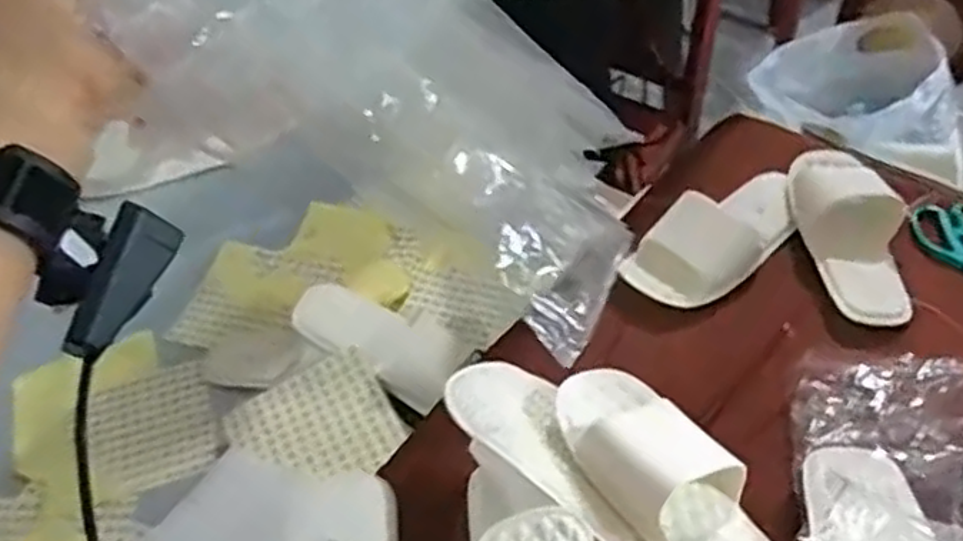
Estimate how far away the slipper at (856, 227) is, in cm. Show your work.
Edge pixels: (845, 152), (853, 323)
Real span parallel to the image plane ≈ 17.3 cm
Span in the image = sqrt((853 - 845)^2 + (323 - 152)^2) = 171 px
Focal length ≈ 860 px
Depth = focal length * real span / span in the image = 860 * 17.3 / 171 = 87.0 cm
